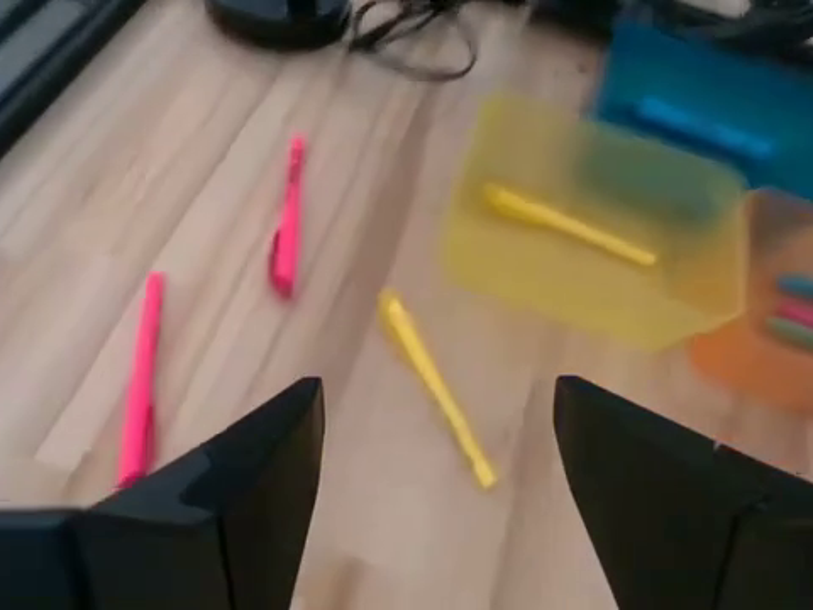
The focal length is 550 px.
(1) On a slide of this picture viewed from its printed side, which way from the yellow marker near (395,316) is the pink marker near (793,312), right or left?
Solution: Right.
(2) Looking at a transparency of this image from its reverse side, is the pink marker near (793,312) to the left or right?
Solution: Left.
